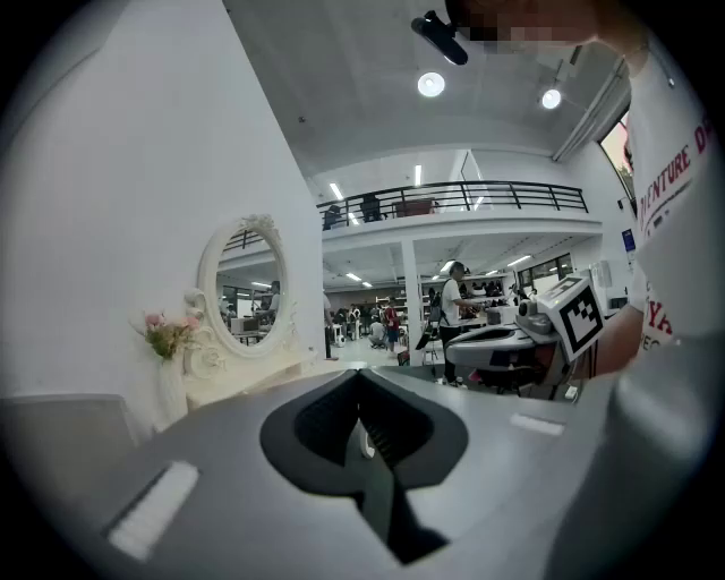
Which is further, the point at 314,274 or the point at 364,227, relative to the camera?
the point at 364,227

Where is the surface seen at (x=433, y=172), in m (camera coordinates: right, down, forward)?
(2.079, -3.311, 4.082)

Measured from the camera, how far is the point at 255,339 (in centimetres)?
74.5

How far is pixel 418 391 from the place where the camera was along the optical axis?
2.90 inches

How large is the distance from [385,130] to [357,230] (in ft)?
7.593

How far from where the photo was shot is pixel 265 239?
2.779ft

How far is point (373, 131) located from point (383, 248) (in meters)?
2.600

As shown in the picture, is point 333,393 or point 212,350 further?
point 212,350

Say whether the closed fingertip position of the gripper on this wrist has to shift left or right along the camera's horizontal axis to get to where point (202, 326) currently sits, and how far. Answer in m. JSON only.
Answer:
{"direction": "left", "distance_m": 0.549}

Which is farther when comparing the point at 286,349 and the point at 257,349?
the point at 286,349

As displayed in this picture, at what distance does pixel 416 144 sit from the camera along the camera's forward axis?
10.169 feet

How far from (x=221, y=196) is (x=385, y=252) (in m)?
3.571

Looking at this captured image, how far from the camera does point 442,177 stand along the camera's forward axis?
4.191 meters

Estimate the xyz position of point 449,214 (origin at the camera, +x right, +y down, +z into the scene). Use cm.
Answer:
(175.7, -147.4, 299.1)

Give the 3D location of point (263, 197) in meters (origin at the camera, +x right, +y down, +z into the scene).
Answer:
(-0.529, -0.504, 0.800)

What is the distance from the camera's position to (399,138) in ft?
9.852

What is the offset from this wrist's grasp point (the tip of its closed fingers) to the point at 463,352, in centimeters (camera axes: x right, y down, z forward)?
(10.4, 1.5, 5.2)

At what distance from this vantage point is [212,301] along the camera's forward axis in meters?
0.499

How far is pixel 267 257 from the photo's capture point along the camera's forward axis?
0.910 m

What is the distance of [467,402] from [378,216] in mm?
4007

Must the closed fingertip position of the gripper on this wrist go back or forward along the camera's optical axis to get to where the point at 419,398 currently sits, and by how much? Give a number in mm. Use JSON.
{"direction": "back", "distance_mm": 42}

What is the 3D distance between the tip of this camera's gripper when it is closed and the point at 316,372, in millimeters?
922

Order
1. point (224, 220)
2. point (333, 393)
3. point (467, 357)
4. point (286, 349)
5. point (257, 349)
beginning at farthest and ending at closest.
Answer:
point (286, 349) > point (257, 349) > point (224, 220) > point (467, 357) > point (333, 393)

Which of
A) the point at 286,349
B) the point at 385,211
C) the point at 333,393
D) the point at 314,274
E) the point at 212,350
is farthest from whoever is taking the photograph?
the point at 385,211

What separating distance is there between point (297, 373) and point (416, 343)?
8.534 feet

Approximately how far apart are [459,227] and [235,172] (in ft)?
11.650

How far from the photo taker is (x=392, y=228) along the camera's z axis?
3.246m
